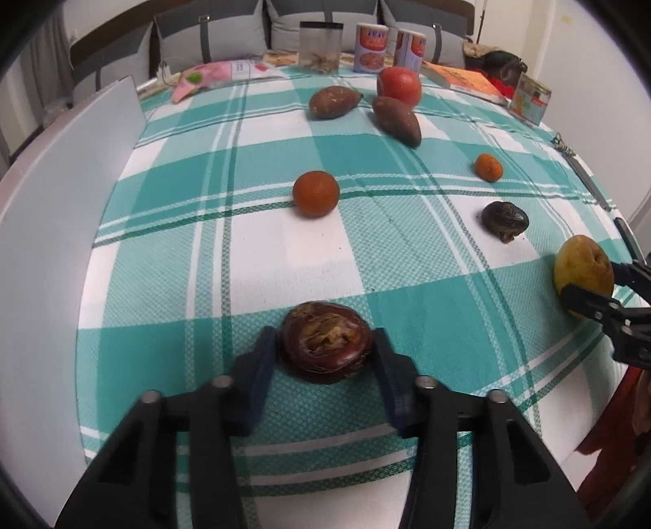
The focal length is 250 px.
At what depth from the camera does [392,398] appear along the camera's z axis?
0.239 ft

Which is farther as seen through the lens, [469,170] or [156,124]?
[156,124]

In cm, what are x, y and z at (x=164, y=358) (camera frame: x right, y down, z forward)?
(-8.9, 5.0, 11.6)

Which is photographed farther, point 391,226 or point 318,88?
point 318,88

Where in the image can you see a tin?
(531,98)

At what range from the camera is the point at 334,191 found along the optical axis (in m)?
0.159

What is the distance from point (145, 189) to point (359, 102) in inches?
10.75

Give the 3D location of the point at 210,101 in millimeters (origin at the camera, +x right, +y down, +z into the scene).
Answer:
(-180, -273, 311)

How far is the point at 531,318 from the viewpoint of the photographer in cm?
13.0

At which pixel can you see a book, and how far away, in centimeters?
[464, 79], 41.3 centimeters

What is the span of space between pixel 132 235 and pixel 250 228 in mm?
107

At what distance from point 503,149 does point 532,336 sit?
0.281 meters

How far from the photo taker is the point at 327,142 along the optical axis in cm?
22.6

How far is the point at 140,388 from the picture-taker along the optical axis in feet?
0.342

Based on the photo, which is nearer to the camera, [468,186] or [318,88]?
[468,186]

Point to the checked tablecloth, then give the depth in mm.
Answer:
(407, 285), 144 mm

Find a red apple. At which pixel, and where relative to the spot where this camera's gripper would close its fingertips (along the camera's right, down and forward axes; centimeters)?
(399, 86), offset (9.8, -26.8, 11.5)

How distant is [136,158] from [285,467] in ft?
1.125

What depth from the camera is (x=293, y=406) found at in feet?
0.354

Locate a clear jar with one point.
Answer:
[320, 47]

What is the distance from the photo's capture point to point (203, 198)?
0.597 ft

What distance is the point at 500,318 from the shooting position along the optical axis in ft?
0.430

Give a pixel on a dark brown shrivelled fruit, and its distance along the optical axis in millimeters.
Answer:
(326, 346), 105 millimeters
